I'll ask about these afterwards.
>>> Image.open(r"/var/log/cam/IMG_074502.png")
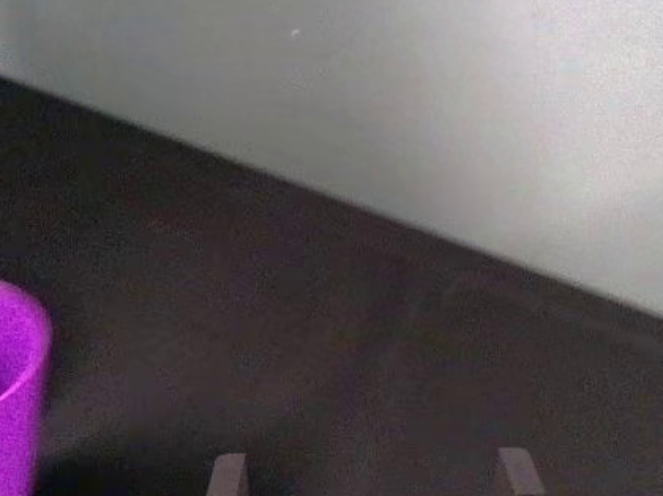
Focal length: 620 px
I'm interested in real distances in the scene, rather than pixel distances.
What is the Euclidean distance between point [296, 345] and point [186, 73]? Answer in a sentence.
The distance is about 23.4 inches.
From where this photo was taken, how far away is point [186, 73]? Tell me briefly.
Maybe 32.3 inches.
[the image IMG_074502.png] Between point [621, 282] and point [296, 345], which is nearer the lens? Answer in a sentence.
Point [296, 345] is closer.
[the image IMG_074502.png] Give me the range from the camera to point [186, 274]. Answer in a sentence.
I'd estimate 14.1 inches.
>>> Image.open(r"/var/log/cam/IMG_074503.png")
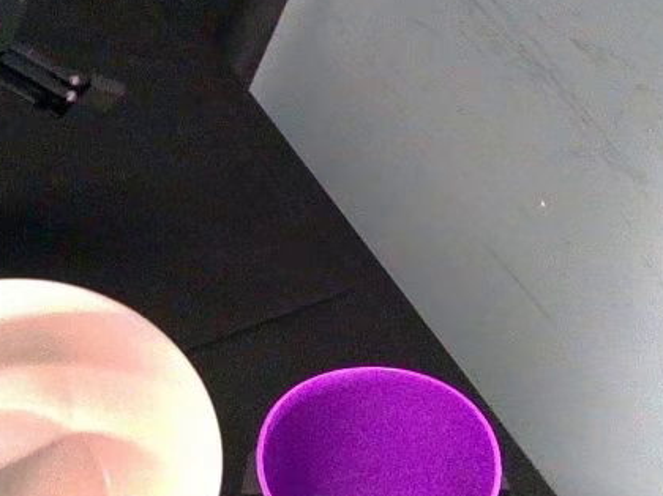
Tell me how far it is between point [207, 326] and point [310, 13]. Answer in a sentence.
It's about 25.5 inches.
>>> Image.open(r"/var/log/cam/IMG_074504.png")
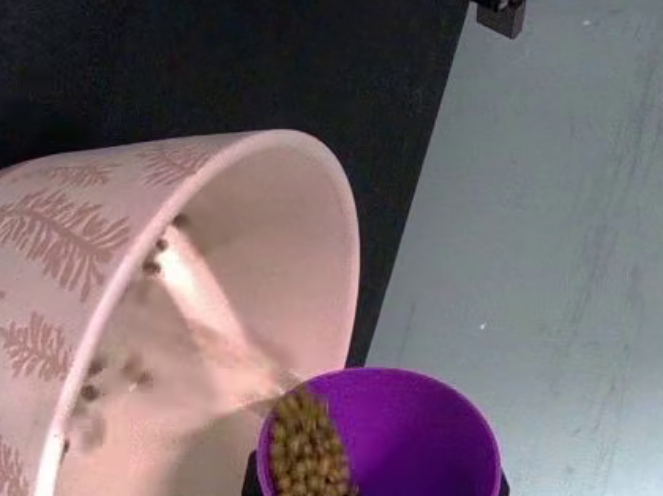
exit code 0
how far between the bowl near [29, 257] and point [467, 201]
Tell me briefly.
Roughly 28.2 inches in a straight line.
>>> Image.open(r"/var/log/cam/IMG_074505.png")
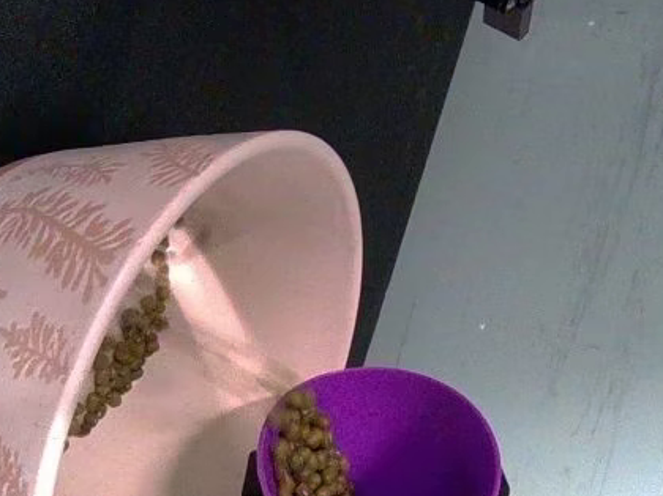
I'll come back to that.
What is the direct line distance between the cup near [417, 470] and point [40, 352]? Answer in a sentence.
It comes to 4.0 inches.
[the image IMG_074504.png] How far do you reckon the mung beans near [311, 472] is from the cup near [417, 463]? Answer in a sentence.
They're about 1.1 inches apart.
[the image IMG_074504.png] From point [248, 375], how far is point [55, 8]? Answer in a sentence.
I get 5.2 inches.
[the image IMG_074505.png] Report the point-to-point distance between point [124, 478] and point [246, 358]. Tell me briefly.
roughly 2.2 inches
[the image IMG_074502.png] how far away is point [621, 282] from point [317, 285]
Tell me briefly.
19.9 inches
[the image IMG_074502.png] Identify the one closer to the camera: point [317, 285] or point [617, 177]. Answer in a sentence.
It's point [317, 285].
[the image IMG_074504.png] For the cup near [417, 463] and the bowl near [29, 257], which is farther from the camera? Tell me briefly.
Probably the cup.
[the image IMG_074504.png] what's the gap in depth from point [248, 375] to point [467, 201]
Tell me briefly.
22.6 inches, approximately.
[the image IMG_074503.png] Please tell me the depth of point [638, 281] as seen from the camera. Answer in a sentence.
That's 27.0 inches.
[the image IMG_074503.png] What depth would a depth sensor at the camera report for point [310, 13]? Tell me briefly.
35.6 inches, roughly.
